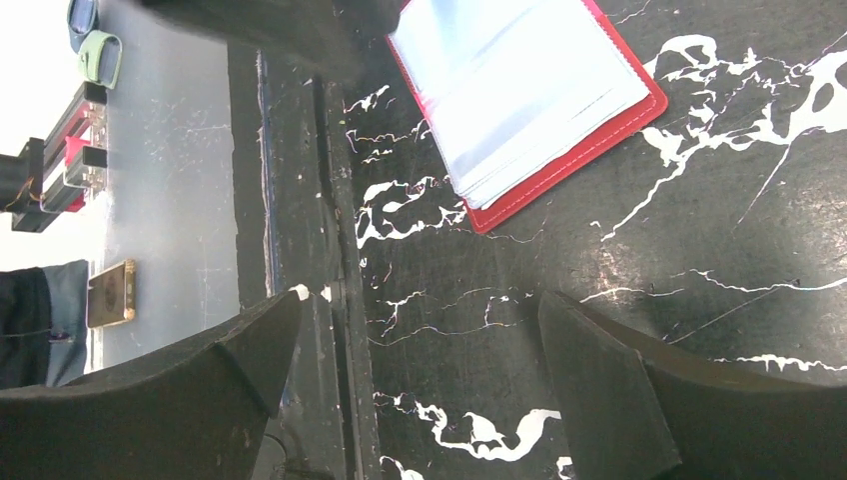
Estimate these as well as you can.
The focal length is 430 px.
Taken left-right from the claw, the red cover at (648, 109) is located 0.095 metres right.
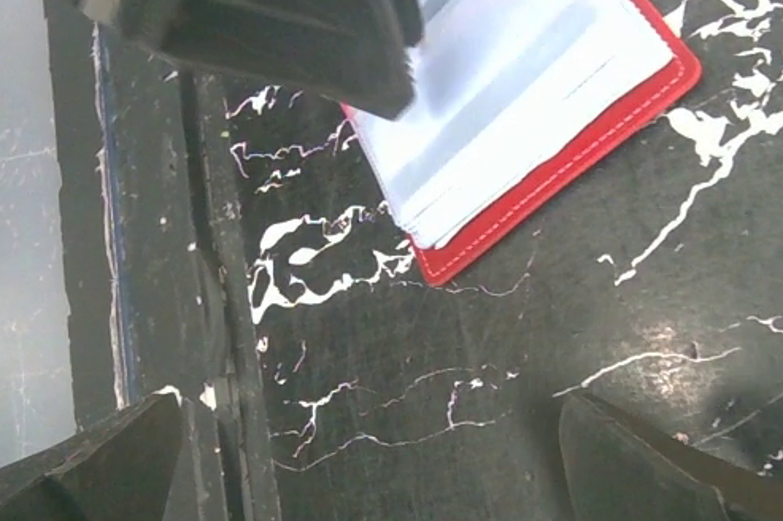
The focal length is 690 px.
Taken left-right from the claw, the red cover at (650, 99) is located 0.079 metres right.
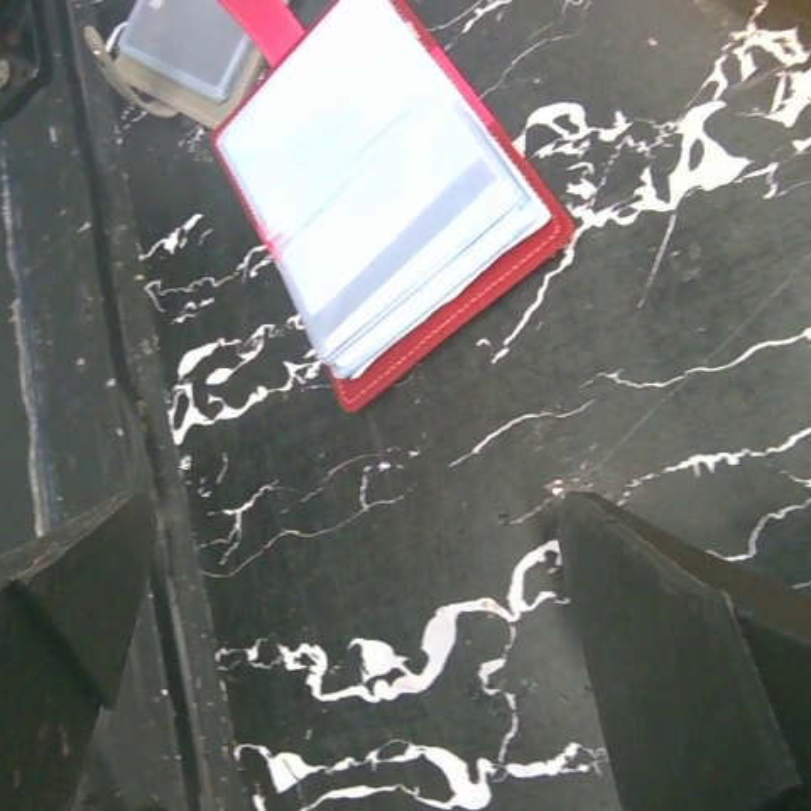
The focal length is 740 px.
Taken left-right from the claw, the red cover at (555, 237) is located 0.065 metres right.
